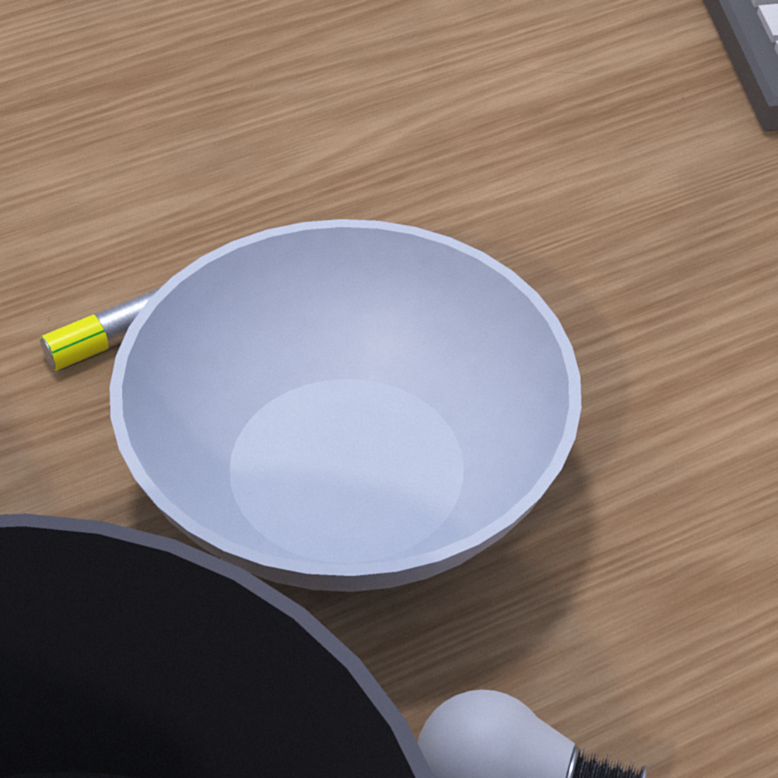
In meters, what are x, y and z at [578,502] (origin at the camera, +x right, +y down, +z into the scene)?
(0.050, 0.030, 0.454)

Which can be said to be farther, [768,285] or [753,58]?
[753,58]

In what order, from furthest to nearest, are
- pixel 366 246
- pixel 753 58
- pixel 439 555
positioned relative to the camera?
pixel 753 58 > pixel 366 246 > pixel 439 555

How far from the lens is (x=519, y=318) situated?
17.86 inches

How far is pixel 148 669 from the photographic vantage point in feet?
1.177

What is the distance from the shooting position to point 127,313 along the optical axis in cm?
48.2

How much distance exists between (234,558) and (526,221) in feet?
0.569

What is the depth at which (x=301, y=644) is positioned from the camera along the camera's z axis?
1.048 ft

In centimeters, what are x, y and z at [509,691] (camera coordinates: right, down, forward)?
(2.9, 7.3, 41.6)

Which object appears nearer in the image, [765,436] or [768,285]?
[765,436]

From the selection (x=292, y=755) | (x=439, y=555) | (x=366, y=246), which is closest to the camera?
(x=292, y=755)

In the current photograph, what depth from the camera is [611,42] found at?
58.2cm

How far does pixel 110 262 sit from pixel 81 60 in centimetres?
9.7

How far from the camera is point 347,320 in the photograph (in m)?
0.475

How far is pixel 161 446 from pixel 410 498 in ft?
0.216

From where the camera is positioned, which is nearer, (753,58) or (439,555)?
(439,555)

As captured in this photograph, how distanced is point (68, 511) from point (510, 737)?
140 millimetres

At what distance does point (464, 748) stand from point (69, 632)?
0.089 meters

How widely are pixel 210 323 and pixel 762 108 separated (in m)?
0.201

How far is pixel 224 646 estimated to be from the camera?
34.0cm

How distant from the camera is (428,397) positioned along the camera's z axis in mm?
470

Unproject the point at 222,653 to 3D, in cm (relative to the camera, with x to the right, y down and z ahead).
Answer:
(-3.3, 5.3, 34.2)

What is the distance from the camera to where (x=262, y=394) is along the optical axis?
0.469m
